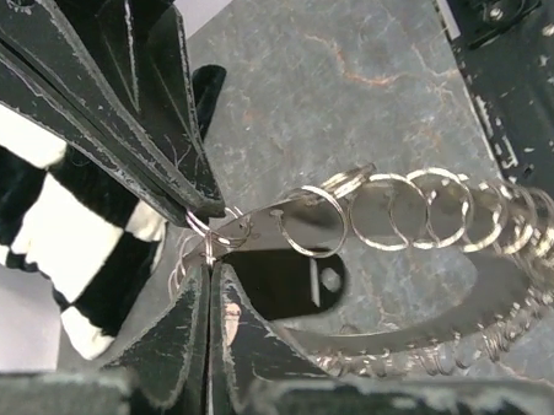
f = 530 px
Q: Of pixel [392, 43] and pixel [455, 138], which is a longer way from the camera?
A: pixel [392, 43]
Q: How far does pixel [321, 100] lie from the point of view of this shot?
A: 0.643m
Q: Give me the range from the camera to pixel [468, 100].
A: 0.515m
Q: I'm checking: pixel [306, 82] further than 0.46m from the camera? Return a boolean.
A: true
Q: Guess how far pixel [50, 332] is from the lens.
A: 0.862m
